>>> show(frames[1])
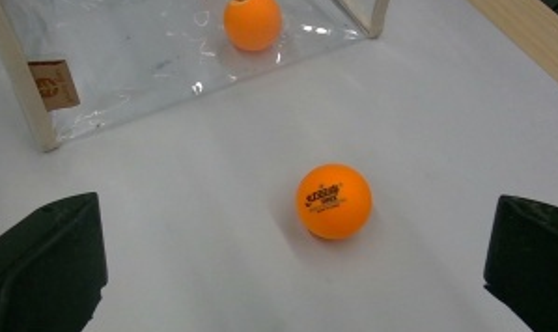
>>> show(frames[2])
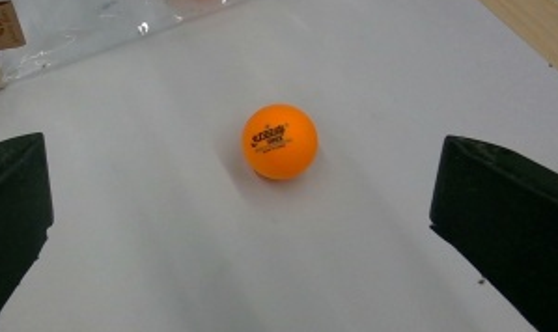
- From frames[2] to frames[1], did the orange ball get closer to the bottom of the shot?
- yes
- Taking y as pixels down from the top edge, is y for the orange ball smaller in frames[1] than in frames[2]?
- no
